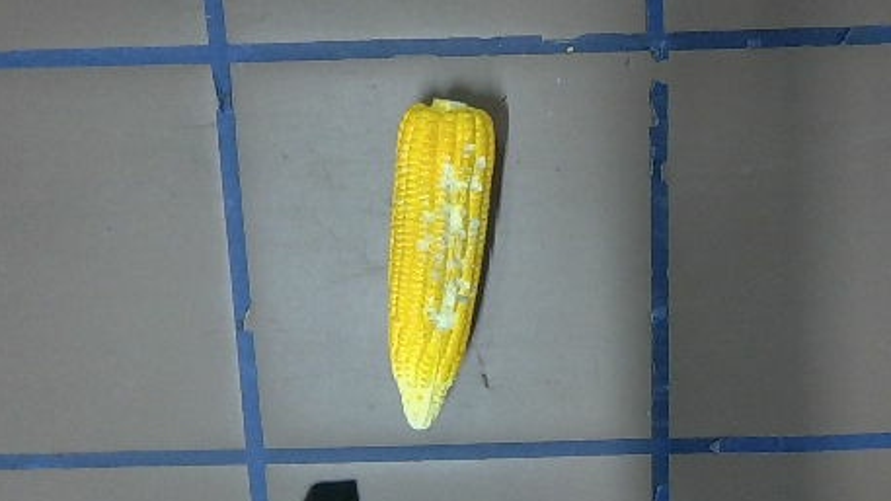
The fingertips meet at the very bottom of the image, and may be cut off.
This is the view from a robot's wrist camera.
lateral offset of the corn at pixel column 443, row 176 from the gripper fingers? Report lengths in cm. Reply in plain English.
=> The TCP must translate sideways to align with the corn, by 7.4 cm left.
What's the depth of the corn in this frame? Report lengths in cm. Reply in plain English.
=> The z-distance from the camera to the corn is 46.4 cm.
The corn: does the gripper go up or down in its camera picture to point straight at it? Reply in plain English.
=> In my own camera frame, to point at the corn I have to go up.
